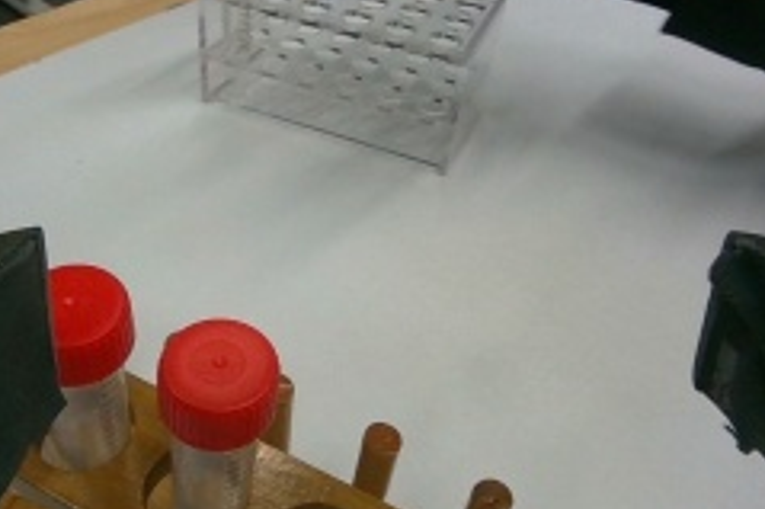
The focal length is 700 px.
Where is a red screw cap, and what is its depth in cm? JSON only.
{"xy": [91, 305], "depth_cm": 12.5}
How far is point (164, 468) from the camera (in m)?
0.158
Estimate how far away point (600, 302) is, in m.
0.317
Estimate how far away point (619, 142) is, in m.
0.417
